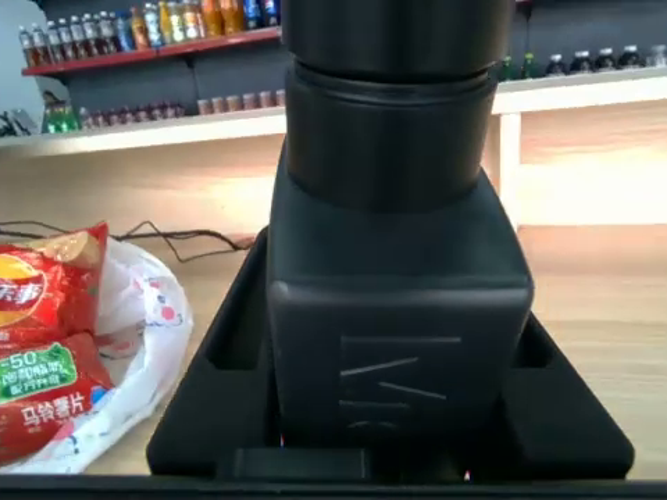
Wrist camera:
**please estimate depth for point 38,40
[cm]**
Looks like 193.9 centimeters.

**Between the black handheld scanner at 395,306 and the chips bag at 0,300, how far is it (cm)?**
Looks like 40.7 centimeters.

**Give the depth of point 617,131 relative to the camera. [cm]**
About 52.0 centimeters.

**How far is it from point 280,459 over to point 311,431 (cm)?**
Close to 1.4 centimeters.

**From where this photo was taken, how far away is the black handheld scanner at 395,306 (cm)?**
It's roughly 5.9 centimeters from the lens.

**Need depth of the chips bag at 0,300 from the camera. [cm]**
That's 36.0 centimeters.

